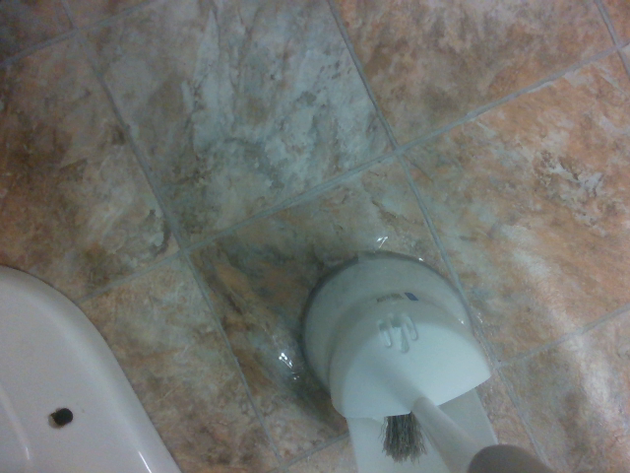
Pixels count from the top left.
Locate the holder with one point. (Use "n/a" if it's out of view.) (394, 340)
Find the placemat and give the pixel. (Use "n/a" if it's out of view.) n/a
